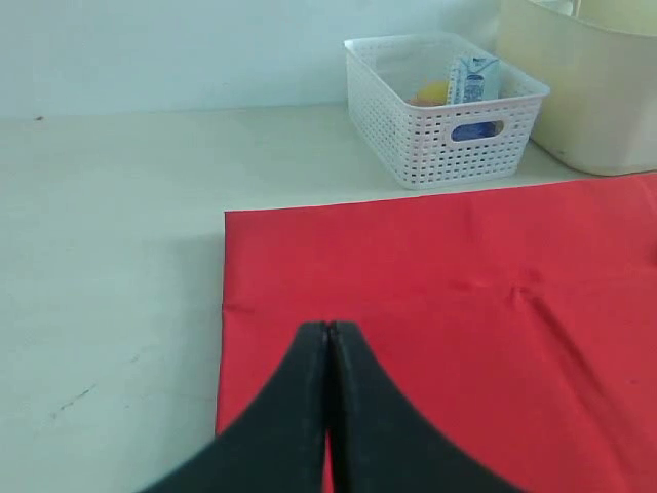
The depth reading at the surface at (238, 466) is 6.3cm.
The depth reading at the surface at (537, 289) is 37.7cm.
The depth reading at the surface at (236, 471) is 6.2cm.
